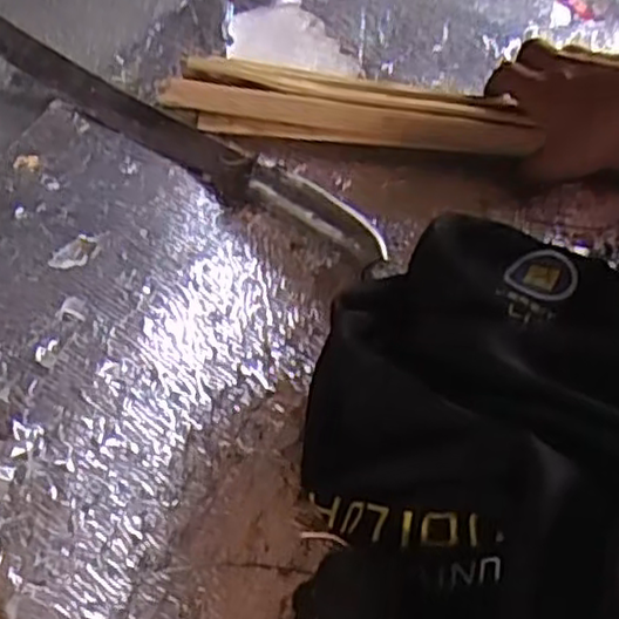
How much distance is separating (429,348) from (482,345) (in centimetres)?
3.1

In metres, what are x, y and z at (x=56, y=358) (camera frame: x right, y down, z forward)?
(-0.164, 0.031, 0.522)

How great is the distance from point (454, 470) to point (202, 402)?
180mm

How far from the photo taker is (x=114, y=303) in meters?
0.56

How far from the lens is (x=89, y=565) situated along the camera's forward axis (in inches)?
18.23

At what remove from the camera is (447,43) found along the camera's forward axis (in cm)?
77.6

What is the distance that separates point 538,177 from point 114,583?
455 mm

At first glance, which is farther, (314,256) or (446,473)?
(314,256)

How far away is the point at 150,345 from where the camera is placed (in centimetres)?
54.8

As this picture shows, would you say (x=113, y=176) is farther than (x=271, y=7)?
No

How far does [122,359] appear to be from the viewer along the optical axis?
53.6 centimetres

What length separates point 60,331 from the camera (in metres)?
0.54

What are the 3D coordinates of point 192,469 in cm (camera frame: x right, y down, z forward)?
(-7.5, 10.3, 51.9)

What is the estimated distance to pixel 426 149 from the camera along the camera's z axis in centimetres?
69.7

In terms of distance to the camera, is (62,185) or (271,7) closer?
(62,185)

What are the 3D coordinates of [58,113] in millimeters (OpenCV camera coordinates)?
(-201, -156, 660)

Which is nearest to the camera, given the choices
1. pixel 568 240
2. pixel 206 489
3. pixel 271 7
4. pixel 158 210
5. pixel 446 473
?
pixel 446 473

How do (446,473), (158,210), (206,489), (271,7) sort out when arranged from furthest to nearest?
1. (271,7)
2. (158,210)
3. (206,489)
4. (446,473)

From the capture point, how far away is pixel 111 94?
0.69 meters

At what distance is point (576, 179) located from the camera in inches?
26.75

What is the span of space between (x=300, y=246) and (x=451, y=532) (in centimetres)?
26.0

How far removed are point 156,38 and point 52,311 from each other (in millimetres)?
306

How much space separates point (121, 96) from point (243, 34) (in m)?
0.13
